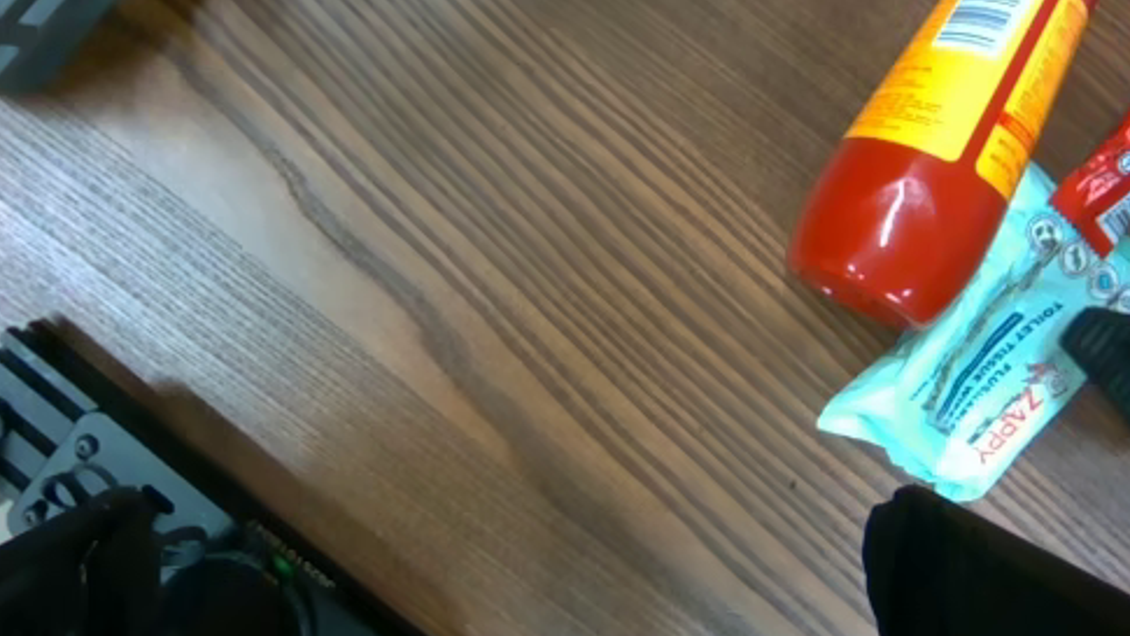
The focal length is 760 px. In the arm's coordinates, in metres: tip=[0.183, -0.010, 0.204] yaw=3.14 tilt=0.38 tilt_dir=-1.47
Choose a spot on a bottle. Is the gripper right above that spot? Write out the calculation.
Bottle: at (919, 182)
Spot straight below the gripper: (544, 300)
Gap right in the image ≈ 0.124 m
Gap up in the image ≈ 0.048 m
Image right, in the arm's axes = (cos(yaw), sin(yaw)) = (cos(3.14), sin(3.14)) = (-1.000, 0.002)
Image up, in the arm's axes = (-sin(yaw), cos(yaw)) = (-0.002, -1.000)
Move = gap right · image right + gap up · image up = 0.124 · (-1.000, 0.002) + 0.048 · (-0.002, -1.000) = (-0.124, -0.048) m
New position = tip + move = (0.183, -0.010) + (-0.124, -0.048) = (0.059, -0.058) m
Length of the move = √((-0.124)² + (-0.048)²) = 0.133 m
Lined up (within 0.02 m)? 0.133 ≥ 0.02, so no
